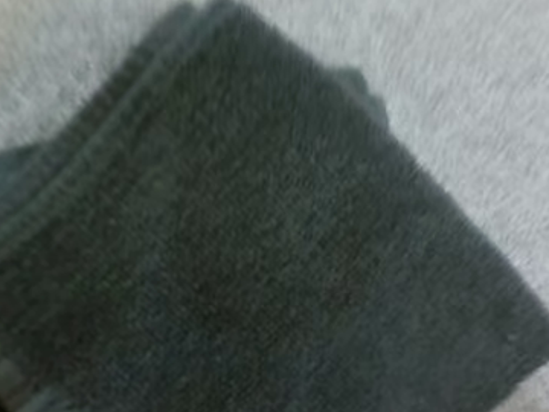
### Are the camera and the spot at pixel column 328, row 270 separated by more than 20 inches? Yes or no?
no

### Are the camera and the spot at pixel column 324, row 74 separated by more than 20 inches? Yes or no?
no

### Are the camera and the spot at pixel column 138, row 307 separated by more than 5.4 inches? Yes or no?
yes

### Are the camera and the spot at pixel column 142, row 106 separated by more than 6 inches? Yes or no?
yes

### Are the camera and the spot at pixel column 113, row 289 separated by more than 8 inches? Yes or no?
yes

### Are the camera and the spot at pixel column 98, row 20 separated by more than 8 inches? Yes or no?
yes

